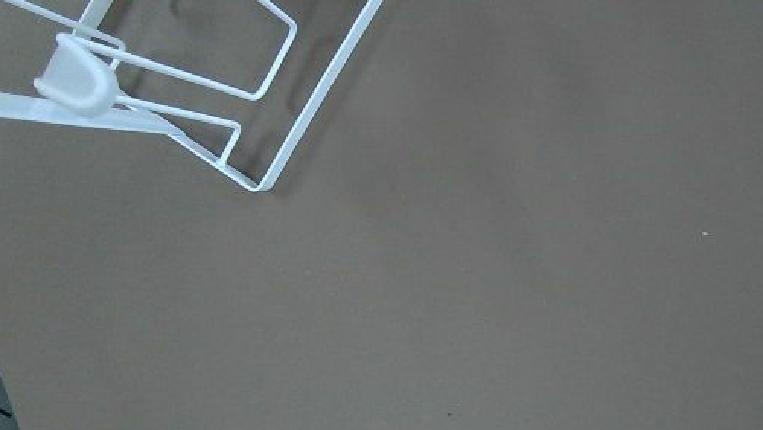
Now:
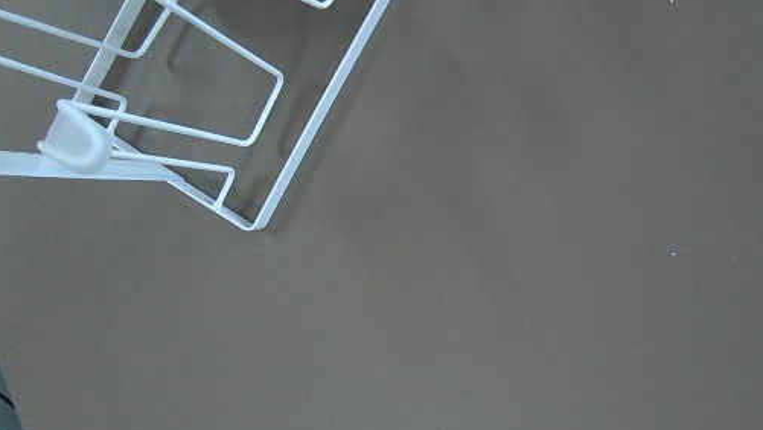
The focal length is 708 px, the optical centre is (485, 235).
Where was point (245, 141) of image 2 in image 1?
[254, 94]
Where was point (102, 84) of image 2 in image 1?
[100, 26]
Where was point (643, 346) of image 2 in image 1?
[667, 329]
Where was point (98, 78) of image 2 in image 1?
[95, 18]
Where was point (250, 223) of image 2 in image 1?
[256, 183]
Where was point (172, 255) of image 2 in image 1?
[171, 213]
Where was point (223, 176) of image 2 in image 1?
[228, 131]
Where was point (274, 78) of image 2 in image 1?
[287, 27]
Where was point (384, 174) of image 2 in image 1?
[401, 136]
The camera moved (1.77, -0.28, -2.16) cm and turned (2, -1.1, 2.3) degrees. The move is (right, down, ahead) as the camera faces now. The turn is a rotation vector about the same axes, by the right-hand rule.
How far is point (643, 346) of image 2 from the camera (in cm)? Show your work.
Same point in image 1: (667, 329)
Lens distortion: small
Without the rotation = (667, 329) rotated by (-2, 1.1, -2.3) degrees = (687, 347)
Disparity in x = 687 - 643 = 44 px
Pixels from centre = 687 - 485 = 202 px
Depth = (focal length * move right - pixels from centre * move ahead) / disparity = (708 * 1.77 - 202 * (-2.16)) / 44 = (1253.16 - (-436.32)) / 44 = 1689.48 / 44 = 38.4 cm
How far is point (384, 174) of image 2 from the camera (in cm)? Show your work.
Same point in image 1: (401, 136)
Lens distortion: small
Without the rotation = (401, 136) rotated by (-2, 1.1, -2.3) degrees = (412, 164)
Disparity in x = 412 - 384 = 28 px
Pixels from centre = 412 - 485 = -73 px
Depth = (focal length * move right - pixels from centre * move ahead) / disparity = (708 * 1.77 - (-73) * (-2.16)) / 28 = (1253.16 - 157.68) / 28 = 1095.48 / 28 = 39.1 cm
